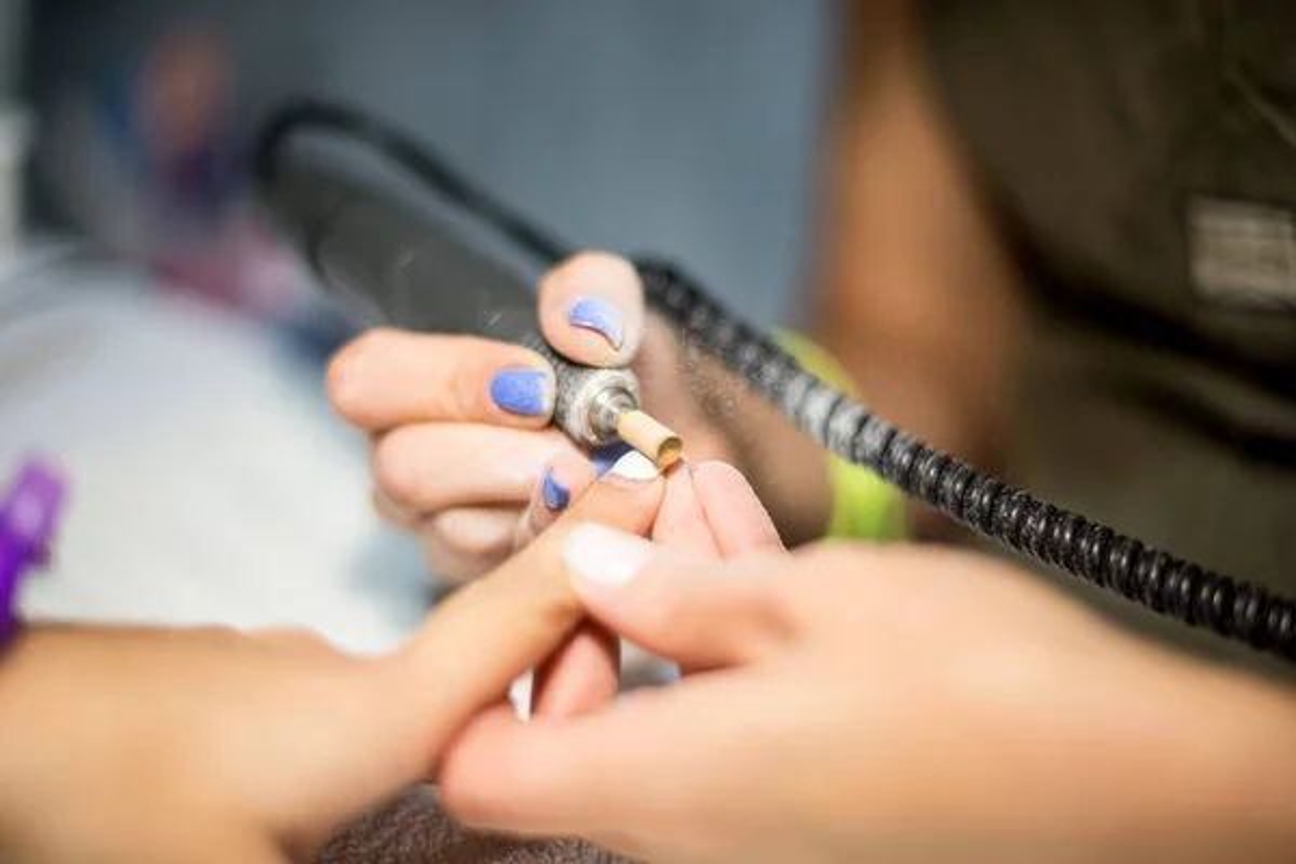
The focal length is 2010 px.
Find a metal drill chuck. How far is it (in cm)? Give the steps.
Pixel: (595, 402)
Edge pixels: (556, 422), (638, 379)
Size in the image = √((638 − 556)² + (422 − 379)²) = 93 px
Physical size ≈ 1.9 cm
Depth = focal length × physical size / size in the image = 2010 × 1.9 / 93 = 41.1 cm
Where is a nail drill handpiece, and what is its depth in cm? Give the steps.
Pixel: (446, 292)
Edge pixels: (273, 180), (679, 452)
Size in the image = √((679 − 273)² + (452 − 180)²) = 489 px
Physical size ≈ 12.2 cm
Depth = focal length × physical size / size in the image = 2010 × 12.2 / 489 = 50.1 cm
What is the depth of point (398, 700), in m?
0.378
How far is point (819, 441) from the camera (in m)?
0.436
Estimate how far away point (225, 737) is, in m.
0.379
